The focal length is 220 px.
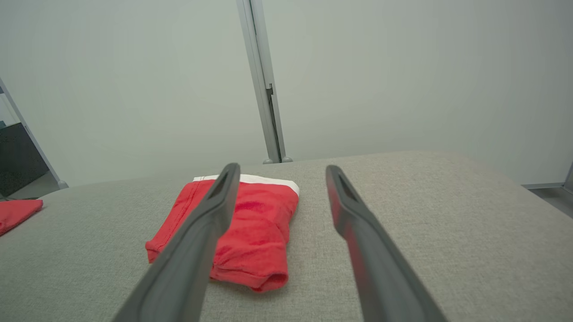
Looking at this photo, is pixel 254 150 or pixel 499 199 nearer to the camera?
pixel 499 199

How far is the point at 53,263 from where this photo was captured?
11.48 inches

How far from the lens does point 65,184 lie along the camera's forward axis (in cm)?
95.1

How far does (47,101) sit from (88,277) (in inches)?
35.99

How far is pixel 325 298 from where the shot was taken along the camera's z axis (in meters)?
0.204

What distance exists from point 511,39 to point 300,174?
0.711 m

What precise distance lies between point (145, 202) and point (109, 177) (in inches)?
27.63

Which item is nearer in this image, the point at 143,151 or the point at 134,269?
the point at 134,269

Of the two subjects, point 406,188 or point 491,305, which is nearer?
point 491,305

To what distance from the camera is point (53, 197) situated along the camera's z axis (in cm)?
52.8

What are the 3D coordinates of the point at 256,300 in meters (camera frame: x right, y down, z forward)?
(-0.028, 0.138, 0.212)

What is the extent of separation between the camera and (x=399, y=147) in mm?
738

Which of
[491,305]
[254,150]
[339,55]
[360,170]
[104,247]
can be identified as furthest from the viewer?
[254,150]

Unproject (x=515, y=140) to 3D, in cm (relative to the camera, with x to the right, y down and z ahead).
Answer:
(75.5, -6.1, 68.5)

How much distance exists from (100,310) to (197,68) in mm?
651

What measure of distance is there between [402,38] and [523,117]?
0.472 meters

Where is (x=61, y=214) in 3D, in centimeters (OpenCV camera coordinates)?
(-45.1, 11.3, 42.2)

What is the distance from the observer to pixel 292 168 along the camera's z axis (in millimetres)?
457

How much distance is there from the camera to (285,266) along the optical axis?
0.668 ft

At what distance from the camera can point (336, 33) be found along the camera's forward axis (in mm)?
611

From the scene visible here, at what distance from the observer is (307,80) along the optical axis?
0.674m

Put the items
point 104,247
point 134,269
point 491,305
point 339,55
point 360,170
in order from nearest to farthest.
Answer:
point 491,305 < point 134,269 < point 104,247 < point 360,170 < point 339,55

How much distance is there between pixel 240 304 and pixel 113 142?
0.908 m
